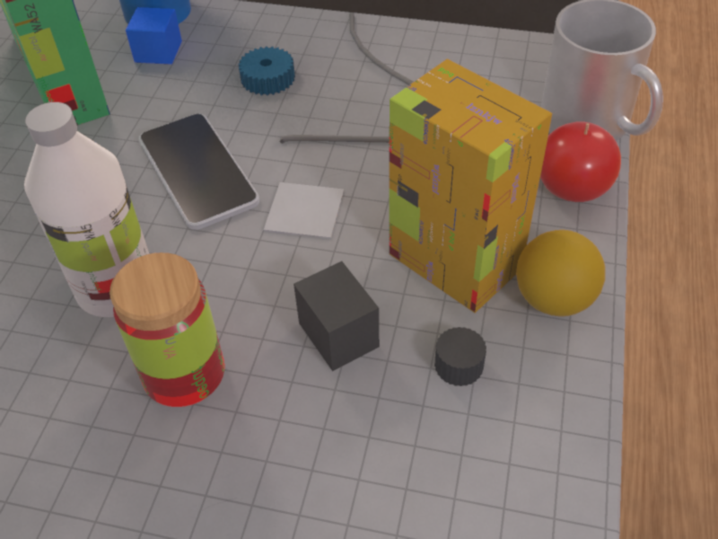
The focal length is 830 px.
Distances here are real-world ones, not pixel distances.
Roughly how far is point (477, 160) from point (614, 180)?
0.211m

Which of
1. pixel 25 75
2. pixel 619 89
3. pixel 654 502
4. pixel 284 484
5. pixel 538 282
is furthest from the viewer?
pixel 654 502

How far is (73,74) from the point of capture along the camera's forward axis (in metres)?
0.775

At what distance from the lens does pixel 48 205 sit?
568mm

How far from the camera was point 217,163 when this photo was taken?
0.763m

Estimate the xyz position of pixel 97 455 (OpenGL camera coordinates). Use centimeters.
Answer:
(-18.5, -13.1, -58.4)

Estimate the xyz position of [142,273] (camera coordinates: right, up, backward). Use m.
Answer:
(-0.143, -0.003, -0.547)

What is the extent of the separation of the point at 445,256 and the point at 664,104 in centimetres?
153.1

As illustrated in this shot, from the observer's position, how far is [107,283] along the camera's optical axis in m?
0.632

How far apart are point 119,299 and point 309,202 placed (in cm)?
24.4

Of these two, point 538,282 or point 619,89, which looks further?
point 619,89

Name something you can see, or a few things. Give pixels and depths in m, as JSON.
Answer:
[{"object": "mug", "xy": [601, 75], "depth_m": 0.715}, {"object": "tile", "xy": [304, 210], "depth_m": 0.730}, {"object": "phone", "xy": [198, 171], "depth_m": 0.757}, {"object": "box", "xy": [463, 180], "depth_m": 0.565}]

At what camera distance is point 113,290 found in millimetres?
538

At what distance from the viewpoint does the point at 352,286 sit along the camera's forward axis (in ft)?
2.009

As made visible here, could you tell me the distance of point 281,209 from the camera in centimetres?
73.1

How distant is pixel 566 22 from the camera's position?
0.757 meters

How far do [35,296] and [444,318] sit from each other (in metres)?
0.334

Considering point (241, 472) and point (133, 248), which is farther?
point (133, 248)
